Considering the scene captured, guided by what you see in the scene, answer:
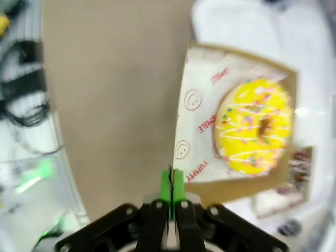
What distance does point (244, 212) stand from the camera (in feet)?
1.082

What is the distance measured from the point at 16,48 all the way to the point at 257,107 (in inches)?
21.95

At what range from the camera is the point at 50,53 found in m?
0.258

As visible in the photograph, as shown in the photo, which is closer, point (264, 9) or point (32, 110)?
point (264, 9)

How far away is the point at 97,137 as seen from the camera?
0.963ft

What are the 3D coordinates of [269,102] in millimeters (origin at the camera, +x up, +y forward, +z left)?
(27, 171, -101)

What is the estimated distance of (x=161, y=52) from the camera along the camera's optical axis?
275mm

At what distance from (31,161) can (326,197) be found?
0.812 metres

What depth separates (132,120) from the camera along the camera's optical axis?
0.292 m

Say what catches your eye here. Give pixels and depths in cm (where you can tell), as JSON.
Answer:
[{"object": "yellow-iced donut", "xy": [256, 131], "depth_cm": 17.5}, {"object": "brown card tray", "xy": [195, 157]}]

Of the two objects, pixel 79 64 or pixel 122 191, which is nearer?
pixel 79 64

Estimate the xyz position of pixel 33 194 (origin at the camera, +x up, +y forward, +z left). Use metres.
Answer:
(-0.155, 0.359, 0.325)

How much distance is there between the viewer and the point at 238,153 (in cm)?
17.9

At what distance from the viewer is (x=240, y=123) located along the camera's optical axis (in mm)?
173

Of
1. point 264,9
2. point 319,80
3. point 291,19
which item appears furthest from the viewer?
point 319,80

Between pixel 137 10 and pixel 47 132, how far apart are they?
0.365 meters

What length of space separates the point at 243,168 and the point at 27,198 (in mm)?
446

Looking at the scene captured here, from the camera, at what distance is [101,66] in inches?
10.69
